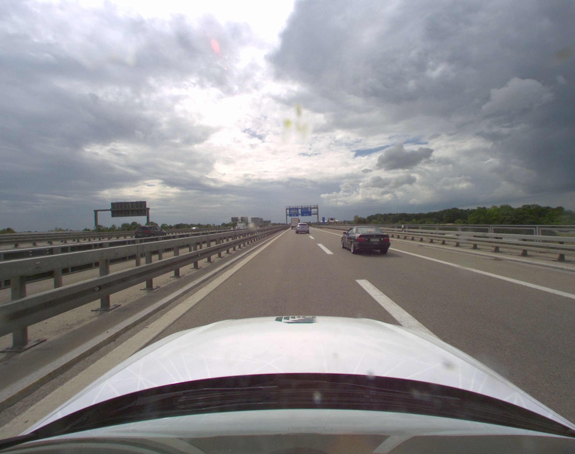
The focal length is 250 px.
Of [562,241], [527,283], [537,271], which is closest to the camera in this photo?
[527,283]

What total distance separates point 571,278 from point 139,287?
1047 cm

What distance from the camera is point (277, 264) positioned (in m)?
9.29

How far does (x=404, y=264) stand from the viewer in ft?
28.6

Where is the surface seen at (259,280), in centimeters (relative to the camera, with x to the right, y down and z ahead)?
(-74, 142, 680)

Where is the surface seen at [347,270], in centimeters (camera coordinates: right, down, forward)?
(187, 133, 777)

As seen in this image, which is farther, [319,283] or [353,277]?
[353,277]

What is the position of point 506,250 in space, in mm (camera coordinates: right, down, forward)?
(9615, 1023, 10840)

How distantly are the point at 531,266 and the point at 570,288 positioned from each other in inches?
125

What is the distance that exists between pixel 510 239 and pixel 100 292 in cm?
1319

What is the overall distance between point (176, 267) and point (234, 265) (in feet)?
10.4

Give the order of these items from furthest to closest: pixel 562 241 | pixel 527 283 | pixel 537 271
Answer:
pixel 562 241
pixel 537 271
pixel 527 283

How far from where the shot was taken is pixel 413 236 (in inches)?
829

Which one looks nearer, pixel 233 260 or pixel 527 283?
pixel 527 283

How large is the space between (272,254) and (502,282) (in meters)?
8.50

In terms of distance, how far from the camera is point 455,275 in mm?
6844

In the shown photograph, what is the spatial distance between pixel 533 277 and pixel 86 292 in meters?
9.56

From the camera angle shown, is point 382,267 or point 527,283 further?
point 382,267

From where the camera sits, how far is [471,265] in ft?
27.5

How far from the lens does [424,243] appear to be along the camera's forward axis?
1570 centimetres

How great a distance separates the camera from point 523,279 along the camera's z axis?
6209 mm

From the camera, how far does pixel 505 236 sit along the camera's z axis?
34.2 feet

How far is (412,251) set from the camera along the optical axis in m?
12.2
